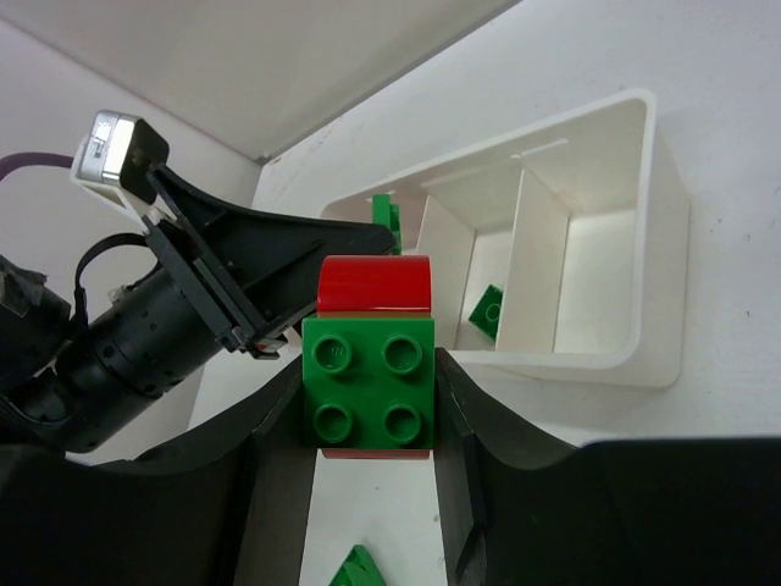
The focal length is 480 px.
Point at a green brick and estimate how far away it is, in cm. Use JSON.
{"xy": [486, 311], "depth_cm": 34.7}
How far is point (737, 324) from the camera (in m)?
0.251
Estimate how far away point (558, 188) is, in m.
0.320
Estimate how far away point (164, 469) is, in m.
0.060
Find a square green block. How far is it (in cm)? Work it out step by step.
Location: (367, 365)
Edges: (368, 316), (368, 448)
Apparent size = 448 - 316 = 132 px
Actual size ≈ 3.2 cm
Depth = focal length * actual size / apparent size = 480 * 3.2 / 132 = 11.6 cm
